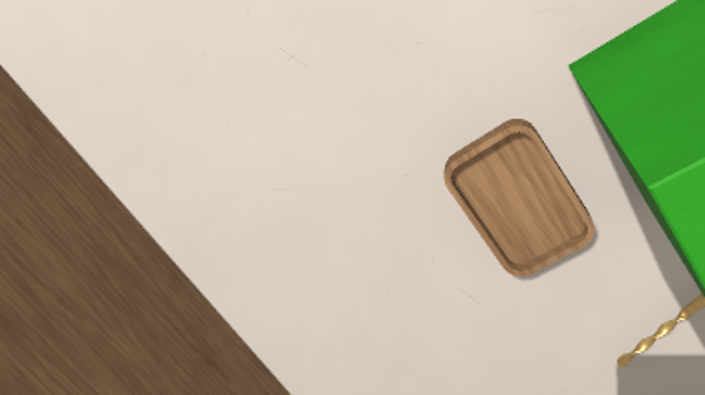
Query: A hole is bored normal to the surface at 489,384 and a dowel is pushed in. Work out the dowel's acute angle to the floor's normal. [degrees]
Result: 0
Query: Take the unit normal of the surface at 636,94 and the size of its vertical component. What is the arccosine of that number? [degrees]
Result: 90
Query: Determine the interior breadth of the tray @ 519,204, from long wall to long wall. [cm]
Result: 4
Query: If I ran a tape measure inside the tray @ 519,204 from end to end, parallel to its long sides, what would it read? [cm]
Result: 6
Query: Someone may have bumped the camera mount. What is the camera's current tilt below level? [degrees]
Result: 66
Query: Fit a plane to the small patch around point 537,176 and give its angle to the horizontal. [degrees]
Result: 0
